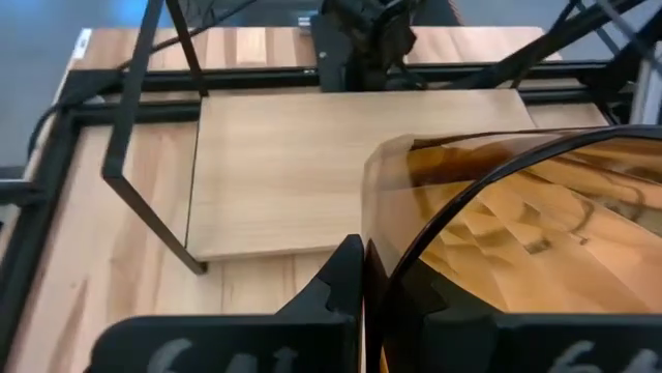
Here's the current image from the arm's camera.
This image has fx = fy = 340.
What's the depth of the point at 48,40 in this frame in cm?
About 168.9 cm.

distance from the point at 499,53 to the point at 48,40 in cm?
213.8 cm or so.

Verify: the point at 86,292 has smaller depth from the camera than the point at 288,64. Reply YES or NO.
YES

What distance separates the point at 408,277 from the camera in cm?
That's 7.3 cm.

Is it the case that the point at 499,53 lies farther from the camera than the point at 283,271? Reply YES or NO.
YES

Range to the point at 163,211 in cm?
That's 36.5 cm.

